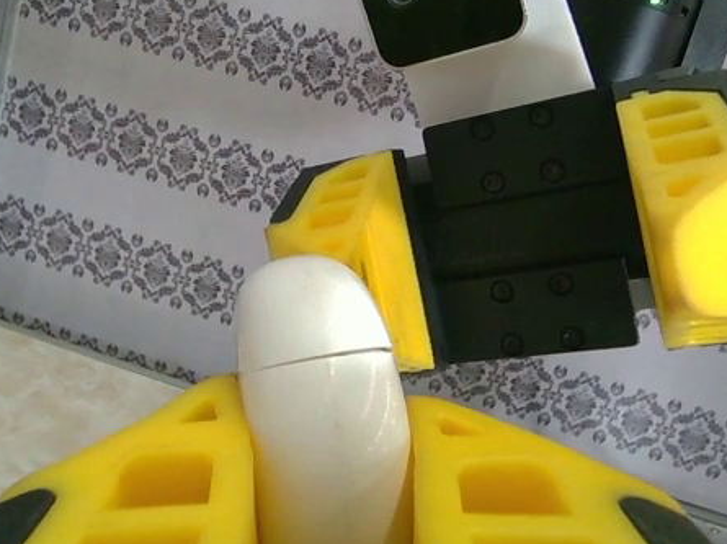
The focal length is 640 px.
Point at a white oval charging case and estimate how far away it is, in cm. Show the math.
Location: (317, 414)
Opposite edges: (252, 429), (406, 408)
Apparent span = sqrt((406 - 252)^2 + (429 - 408)^2) = 155 px
Actual span: about 2.0 cm
Depth = focal length * actual span / apparent span = 640 * 2.0 / 155 = 8.3 cm
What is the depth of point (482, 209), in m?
0.181
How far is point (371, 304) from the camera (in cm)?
9.0
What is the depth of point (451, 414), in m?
0.085
